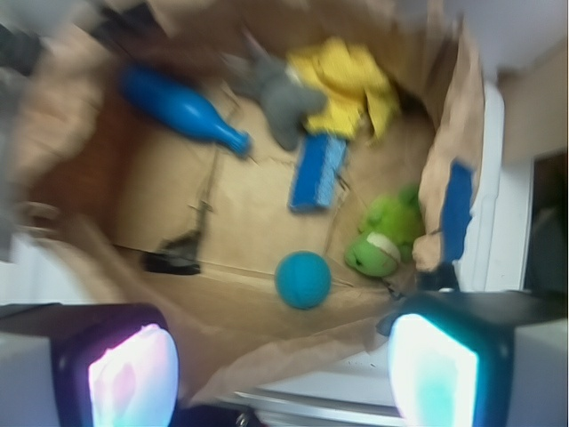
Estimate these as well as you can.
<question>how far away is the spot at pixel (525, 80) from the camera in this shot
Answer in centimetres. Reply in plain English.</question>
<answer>The spot at pixel (525, 80) has a depth from the camera of 21.5cm.</answer>
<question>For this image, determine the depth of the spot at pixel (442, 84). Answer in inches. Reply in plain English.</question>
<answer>Relative to the camera, the spot at pixel (442, 84) sits at a depth of 6.3in.</answer>
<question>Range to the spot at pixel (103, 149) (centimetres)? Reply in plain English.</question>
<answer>The spot at pixel (103, 149) is at a depth of 22.1cm.</answer>
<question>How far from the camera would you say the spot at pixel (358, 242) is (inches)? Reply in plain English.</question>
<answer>Along the camera's viewing axis, the spot at pixel (358, 242) is 8.4in out.</answer>
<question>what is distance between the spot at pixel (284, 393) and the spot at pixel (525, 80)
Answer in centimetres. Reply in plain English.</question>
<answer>The segment joining the spot at pixel (284, 393) and the spot at pixel (525, 80) has a length of 32.4cm.</answer>
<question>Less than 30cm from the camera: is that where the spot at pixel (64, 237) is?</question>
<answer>Yes</answer>
